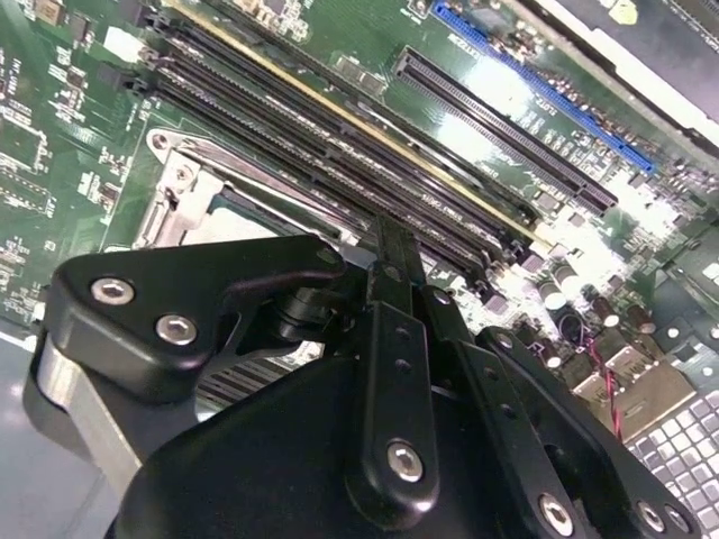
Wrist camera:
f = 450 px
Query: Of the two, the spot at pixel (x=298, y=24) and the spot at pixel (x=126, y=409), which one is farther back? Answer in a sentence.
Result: The spot at pixel (x=298, y=24), it's more distant.
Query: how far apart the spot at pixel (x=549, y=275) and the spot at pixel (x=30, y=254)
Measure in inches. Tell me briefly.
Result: Looks like 8.6 inches.
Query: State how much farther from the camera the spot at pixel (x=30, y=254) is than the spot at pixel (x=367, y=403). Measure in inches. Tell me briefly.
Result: by 4.6 inches
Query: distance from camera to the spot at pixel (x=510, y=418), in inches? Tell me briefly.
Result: 3.3 inches, roughly.
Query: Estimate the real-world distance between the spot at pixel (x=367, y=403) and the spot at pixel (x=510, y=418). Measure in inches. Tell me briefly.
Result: Straight line: 1.2 inches.
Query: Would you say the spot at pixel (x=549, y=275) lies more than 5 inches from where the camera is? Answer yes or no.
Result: yes
